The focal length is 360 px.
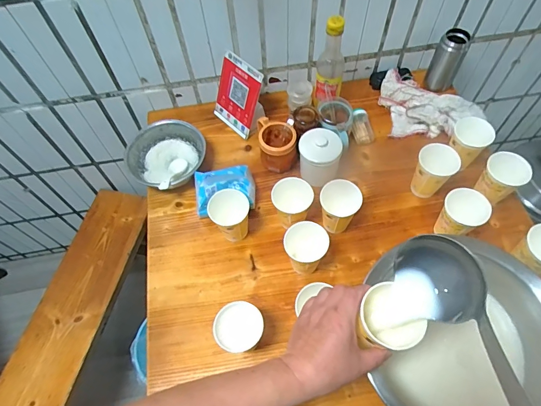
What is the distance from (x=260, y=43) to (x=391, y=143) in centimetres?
38.7

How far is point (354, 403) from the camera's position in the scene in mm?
605

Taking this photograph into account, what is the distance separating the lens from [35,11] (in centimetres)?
75.2

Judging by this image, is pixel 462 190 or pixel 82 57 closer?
pixel 462 190

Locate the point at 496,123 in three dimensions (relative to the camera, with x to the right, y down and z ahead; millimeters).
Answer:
(777, -274, 1253)

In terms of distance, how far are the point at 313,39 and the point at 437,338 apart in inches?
26.79

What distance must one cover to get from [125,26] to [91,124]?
33.3 cm

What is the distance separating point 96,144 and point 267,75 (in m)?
0.541

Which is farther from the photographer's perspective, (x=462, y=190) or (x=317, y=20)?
(x=317, y=20)

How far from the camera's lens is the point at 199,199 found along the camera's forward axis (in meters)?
0.756

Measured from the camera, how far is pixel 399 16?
32.96 inches

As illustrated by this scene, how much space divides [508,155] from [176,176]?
2.223ft

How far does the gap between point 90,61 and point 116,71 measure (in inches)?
2.37

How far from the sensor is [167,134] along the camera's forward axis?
2.879 feet

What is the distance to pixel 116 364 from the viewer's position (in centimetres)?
128.0

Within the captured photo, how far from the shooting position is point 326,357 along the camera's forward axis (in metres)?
0.399

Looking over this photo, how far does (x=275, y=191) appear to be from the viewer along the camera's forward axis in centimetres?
70.3

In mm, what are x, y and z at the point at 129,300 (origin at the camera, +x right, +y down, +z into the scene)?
(-480, 331, 1244)

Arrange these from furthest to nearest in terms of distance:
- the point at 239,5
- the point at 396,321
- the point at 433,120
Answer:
1. the point at 433,120
2. the point at 239,5
3. the point at 396,321

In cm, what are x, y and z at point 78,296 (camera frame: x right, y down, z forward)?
(-53.5, 26.0, 101.5)

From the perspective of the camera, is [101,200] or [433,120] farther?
[101,200]

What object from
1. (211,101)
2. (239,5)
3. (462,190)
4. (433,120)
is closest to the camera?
(462,190)

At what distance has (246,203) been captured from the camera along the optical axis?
68.9 cm
